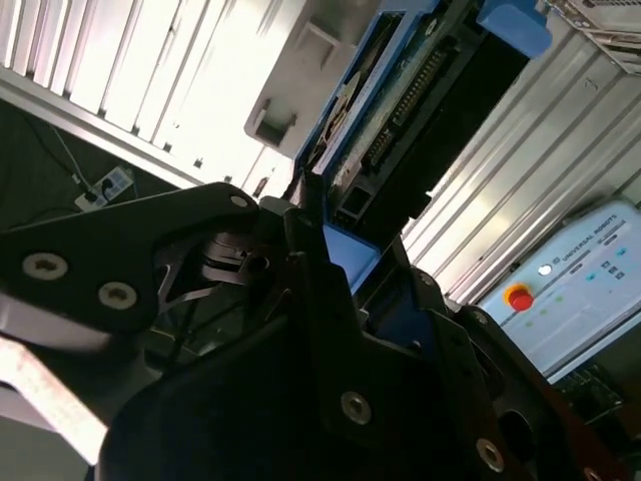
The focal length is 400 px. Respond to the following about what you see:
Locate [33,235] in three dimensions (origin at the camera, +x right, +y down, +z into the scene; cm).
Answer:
(-5.0, 0.0, 6.9)

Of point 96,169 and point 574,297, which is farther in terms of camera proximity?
point 96,169

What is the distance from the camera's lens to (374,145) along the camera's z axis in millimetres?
125

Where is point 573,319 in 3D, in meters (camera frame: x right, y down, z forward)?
(0.376, 0.119, 0.581)

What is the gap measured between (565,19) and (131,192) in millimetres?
1343

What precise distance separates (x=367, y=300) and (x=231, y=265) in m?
0.05

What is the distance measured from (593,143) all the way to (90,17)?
1.924 ft

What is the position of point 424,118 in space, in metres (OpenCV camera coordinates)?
(0.031, -0.035, 0.117)

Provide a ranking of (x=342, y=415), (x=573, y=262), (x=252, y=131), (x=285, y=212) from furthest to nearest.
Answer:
(x=573, y=262) → (x=252, y=131) → (x=285, y=212) → (x=342, y=415)

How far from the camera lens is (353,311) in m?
0.09

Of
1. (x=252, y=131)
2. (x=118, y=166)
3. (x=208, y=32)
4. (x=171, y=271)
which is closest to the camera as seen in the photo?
(x=171, y=271)

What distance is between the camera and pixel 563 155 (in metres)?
0.49

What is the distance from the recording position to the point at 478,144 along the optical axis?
479 mm

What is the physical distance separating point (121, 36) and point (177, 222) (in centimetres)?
42.6

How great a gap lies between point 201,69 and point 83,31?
0.410 feet

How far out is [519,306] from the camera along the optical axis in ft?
1.74

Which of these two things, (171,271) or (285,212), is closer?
(171,271)

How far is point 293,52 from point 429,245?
30.3 cm

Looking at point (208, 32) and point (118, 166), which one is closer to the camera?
point (208, 32)

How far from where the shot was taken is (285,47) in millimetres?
418

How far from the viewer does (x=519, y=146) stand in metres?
0.48

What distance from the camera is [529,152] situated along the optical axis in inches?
19.06

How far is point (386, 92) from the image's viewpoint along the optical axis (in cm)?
13.3
